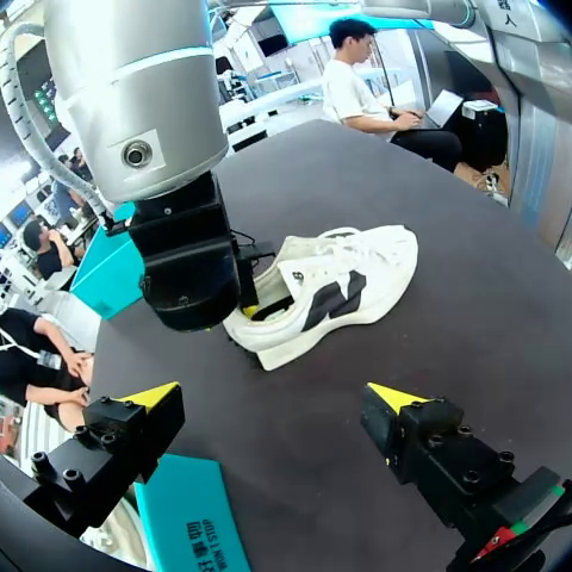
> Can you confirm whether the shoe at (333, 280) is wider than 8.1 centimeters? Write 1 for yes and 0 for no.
1
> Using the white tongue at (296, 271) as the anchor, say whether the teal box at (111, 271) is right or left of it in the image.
left
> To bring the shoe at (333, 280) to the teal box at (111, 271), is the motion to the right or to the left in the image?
left
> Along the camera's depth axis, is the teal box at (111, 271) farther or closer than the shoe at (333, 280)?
farther
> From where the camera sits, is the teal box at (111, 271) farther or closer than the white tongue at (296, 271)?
farther
